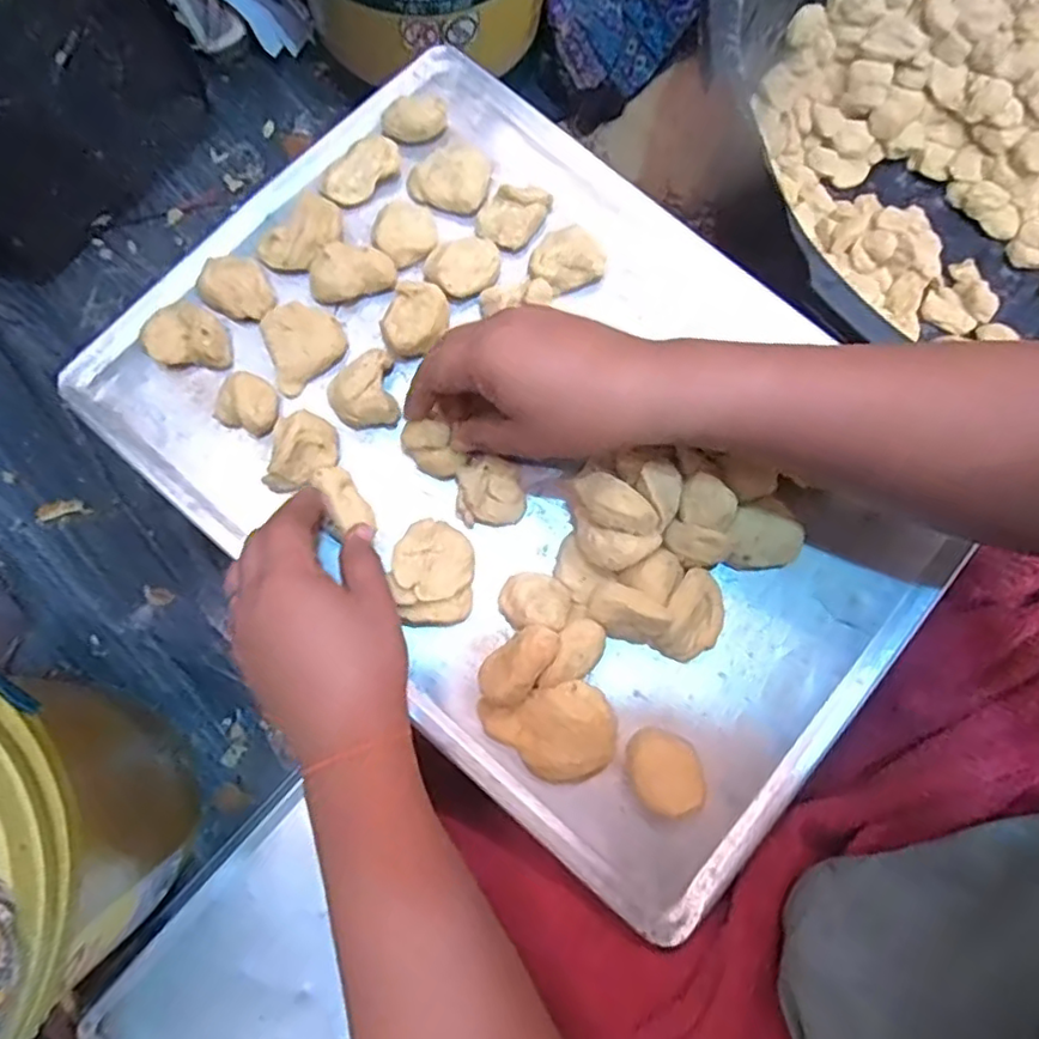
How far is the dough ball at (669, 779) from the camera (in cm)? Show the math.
Edges: (666, 731), (666, 817)
Real size ≈ 4.5 cm
Size in the image = 817 − 731 = 86 px
Focal length ≈ 700 px
Distance = focal length × real size / size in the image = 700 × 4.5 / 86 = 36.6 cm
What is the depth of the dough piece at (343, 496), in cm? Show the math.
Edges: (325, 467), (355, 529)
Real size ≈ 3.8 cm
Size in the image = √((355 − 325)² + (529 − 467)²) = 69 px
Distance = focal length × real size / size in the image = 700 × 3.8 / 69 = 38.6 cm
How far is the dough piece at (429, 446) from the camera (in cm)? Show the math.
Edges: (407, 455), (466, 455)
Real size ≈ 3.3 cm
Size in the image = 466 − 407 = 59 px
Distance = focal length × real size / size in the image = 700 × 3.3 / 59 = 39.2 cm
